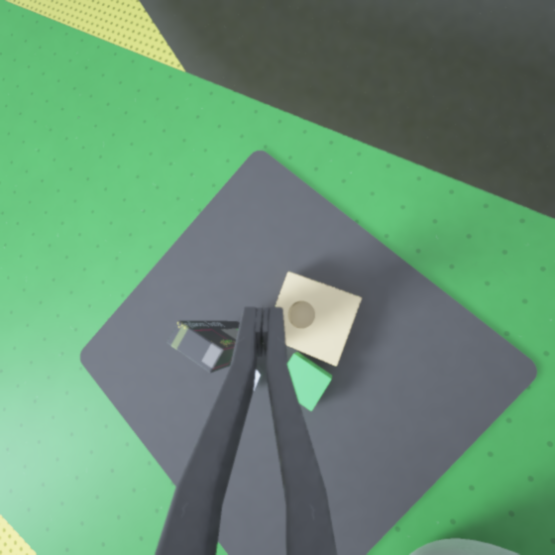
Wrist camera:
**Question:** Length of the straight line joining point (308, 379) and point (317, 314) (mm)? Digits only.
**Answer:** 55

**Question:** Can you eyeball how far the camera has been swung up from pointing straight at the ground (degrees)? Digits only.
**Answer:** 15

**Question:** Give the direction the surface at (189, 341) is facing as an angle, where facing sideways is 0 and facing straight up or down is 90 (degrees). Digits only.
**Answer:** 90

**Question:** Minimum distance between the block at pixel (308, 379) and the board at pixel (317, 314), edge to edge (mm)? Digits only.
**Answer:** 5

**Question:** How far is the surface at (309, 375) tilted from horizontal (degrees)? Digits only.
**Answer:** 0

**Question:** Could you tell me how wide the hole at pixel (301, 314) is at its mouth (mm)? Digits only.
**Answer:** 24

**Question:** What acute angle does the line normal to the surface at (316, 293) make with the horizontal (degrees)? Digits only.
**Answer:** 90

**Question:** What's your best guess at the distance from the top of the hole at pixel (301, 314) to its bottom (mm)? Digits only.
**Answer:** 12

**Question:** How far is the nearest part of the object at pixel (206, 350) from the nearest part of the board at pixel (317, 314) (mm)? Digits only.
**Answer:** 5

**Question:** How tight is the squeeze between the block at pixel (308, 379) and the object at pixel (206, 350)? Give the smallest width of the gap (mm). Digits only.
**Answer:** 29

